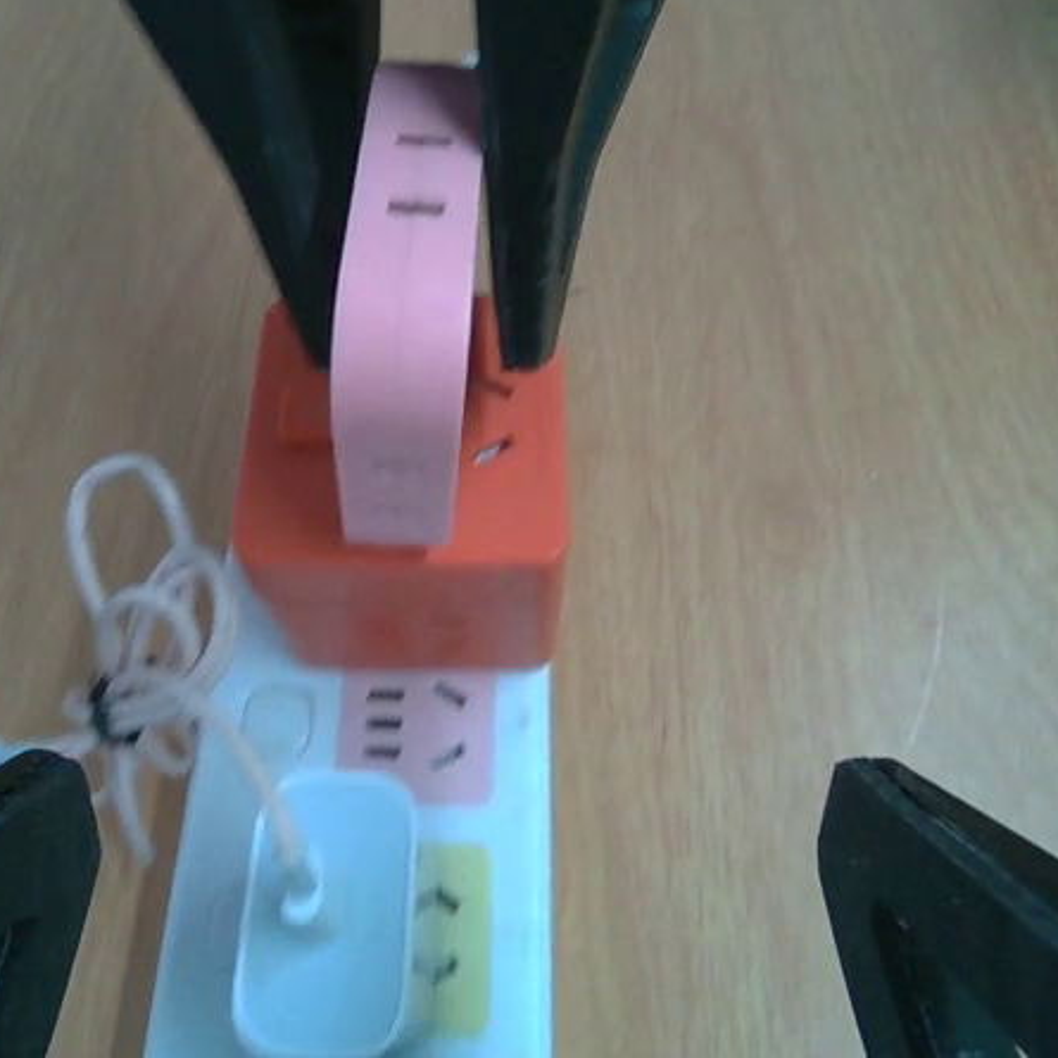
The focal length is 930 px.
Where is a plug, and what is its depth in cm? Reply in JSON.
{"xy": [331, 933], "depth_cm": 14.6}
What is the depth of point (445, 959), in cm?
18.0
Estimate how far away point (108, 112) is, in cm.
35.5
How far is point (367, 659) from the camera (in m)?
0.202
